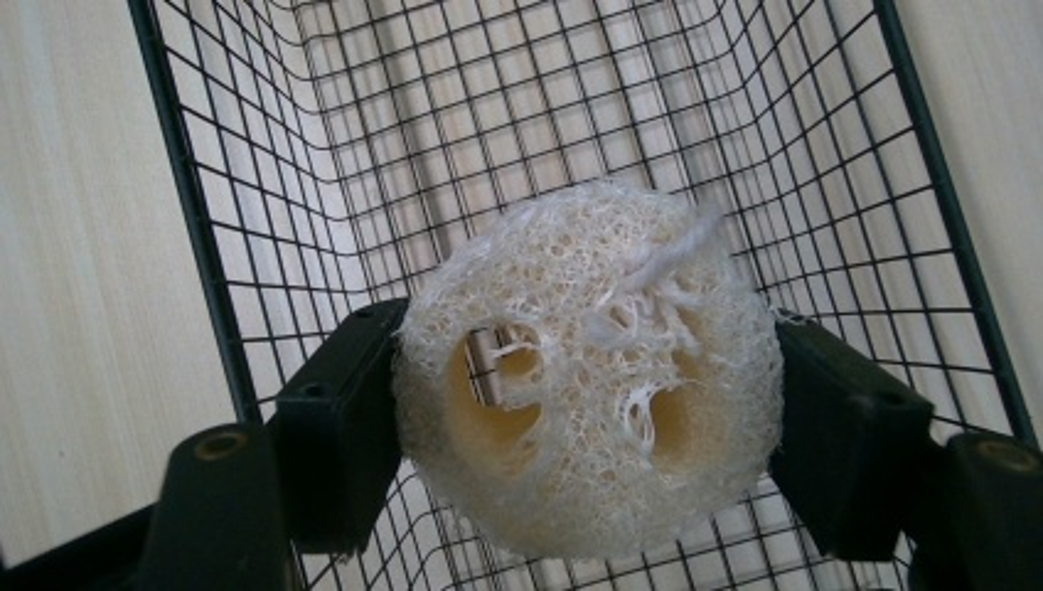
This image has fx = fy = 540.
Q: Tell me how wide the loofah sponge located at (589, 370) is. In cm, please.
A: Approximately 5.5 cm
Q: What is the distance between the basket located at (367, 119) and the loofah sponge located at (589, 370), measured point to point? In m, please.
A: Approximately 0.151 m
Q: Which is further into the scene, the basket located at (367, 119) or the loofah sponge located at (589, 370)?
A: The basket
